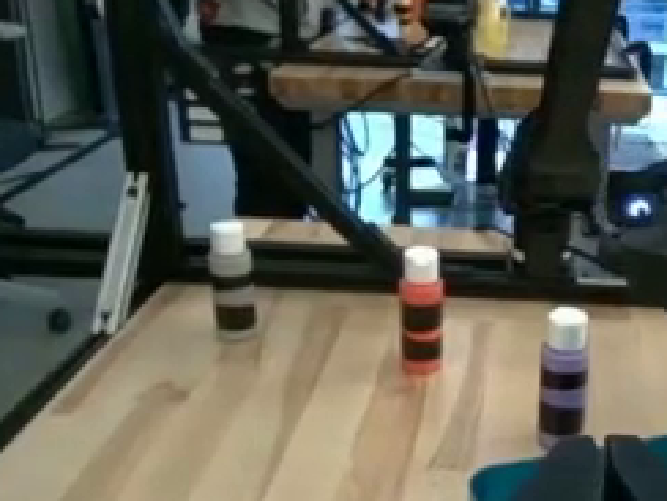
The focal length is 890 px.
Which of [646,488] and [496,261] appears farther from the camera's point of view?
[496,261]

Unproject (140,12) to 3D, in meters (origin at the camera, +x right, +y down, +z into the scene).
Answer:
(-0.151, -0.194, 0.808)

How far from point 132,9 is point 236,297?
253 mm

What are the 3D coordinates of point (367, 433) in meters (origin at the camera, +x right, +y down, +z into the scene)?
(0.025, 0.130, 0.634)

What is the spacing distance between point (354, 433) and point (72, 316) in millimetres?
2111

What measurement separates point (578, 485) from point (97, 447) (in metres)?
0.59

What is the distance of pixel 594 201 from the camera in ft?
2.57

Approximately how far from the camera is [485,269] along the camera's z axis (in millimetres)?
866

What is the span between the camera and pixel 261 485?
584 mm

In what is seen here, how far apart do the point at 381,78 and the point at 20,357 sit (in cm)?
122.4

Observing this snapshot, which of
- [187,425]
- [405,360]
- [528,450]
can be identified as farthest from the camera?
[405,360]

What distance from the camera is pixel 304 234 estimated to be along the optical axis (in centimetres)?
95.2

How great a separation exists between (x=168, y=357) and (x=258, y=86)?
1191 mm

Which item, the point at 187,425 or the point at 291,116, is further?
the point at 291,116

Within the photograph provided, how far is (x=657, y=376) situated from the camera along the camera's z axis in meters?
0.68

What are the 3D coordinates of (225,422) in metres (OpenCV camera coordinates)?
(-0.074, 0.124, 0.658)

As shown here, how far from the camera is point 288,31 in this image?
1.83 meters

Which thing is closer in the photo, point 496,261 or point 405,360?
point 405,360

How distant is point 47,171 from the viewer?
3.72 meters

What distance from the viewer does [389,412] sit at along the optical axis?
66.0 cm

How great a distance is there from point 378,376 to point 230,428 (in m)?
0.12

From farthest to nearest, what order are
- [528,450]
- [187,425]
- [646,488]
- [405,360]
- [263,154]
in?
1. [263,154]
2. [405,360]
3. [187,425]
4. [528,450]
5. [646,488]

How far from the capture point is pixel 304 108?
6.054 feet
